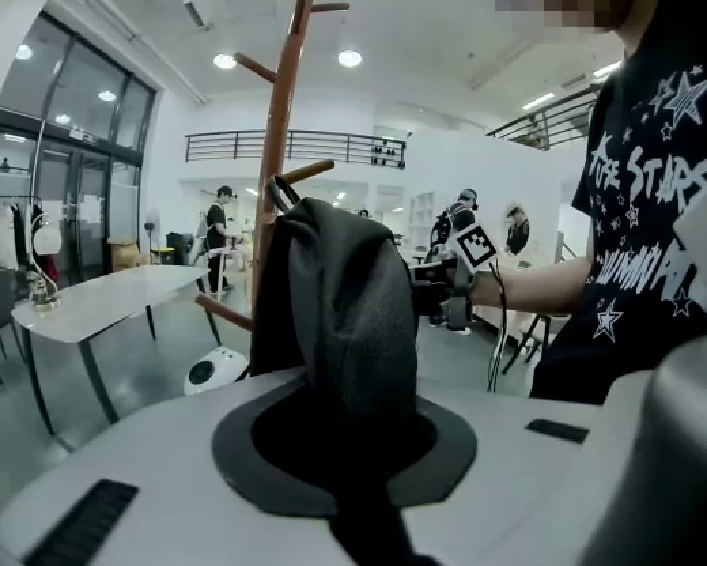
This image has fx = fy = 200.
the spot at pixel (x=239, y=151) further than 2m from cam Yes.
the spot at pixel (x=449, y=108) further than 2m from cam Yes.
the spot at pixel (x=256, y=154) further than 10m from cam No.
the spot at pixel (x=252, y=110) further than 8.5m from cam No.
